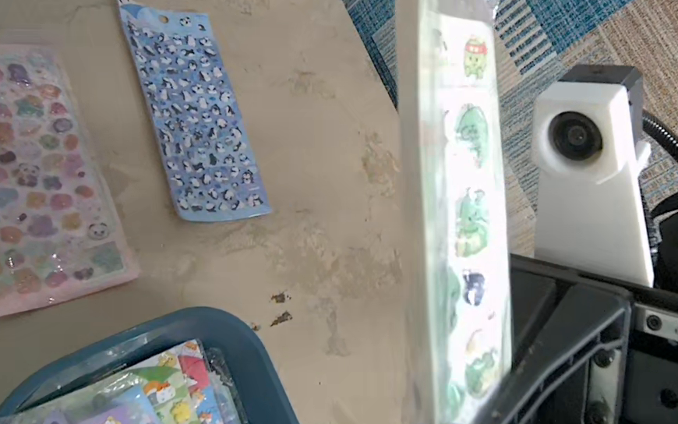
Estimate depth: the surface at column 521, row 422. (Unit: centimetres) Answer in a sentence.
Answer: From the lens, the surface at column 521, row 422 is about 14.2 centimetres away.
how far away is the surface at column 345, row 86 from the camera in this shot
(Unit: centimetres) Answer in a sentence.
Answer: The estimated depth of the surface at column 345, row 86 from the camera is 71.8 centimetres.
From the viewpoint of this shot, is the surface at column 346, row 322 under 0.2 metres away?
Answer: no
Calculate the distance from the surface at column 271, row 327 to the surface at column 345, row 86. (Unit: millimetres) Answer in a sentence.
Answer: A string stretched from the surface at column 271, row 327 to the surface at column 345, row 86 would measure 355 millimetres.
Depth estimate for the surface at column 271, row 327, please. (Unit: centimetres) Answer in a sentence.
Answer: The estimated depth of the surface at column 271, row 327 from the camera is 47.6 centimetres.
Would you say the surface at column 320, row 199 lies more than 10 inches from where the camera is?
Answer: yes
